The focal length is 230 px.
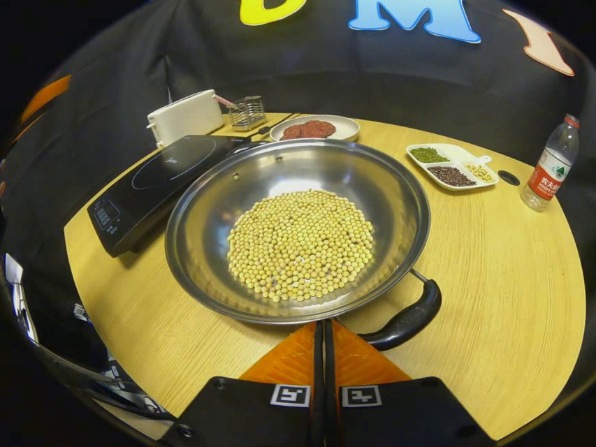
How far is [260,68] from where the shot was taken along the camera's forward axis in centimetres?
63.5

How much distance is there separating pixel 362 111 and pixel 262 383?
0.737 m

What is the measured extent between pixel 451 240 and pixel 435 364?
0.584 ft

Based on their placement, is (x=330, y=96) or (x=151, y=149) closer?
(x=330, y=96)

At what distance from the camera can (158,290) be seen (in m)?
0.243

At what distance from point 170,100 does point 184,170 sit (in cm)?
85.8

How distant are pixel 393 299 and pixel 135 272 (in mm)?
352

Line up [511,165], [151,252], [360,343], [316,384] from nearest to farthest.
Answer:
[316,384] < [360,343] < [151,252] < [511,165]

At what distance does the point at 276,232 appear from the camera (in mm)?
266

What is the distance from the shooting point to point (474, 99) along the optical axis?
36.1 centimetres

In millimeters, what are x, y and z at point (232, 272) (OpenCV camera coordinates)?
(-74, 60, 236)

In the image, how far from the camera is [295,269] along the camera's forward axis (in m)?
0.229

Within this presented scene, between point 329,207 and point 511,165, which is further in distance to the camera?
point 511,165

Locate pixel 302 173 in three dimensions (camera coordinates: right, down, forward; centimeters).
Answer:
(0.6, -8.0, 31.0)

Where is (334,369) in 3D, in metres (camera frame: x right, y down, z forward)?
(0.014, 0.076, 0.082)

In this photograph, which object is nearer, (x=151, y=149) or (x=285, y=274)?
(x=285, y=274)

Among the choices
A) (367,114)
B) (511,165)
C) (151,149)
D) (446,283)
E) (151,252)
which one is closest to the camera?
(446,283)

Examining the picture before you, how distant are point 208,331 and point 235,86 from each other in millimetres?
928

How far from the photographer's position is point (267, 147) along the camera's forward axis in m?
0.303

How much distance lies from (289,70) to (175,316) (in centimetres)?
81.4

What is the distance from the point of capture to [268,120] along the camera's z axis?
2.174ft

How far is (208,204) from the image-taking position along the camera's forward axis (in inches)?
10.69

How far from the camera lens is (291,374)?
81mm
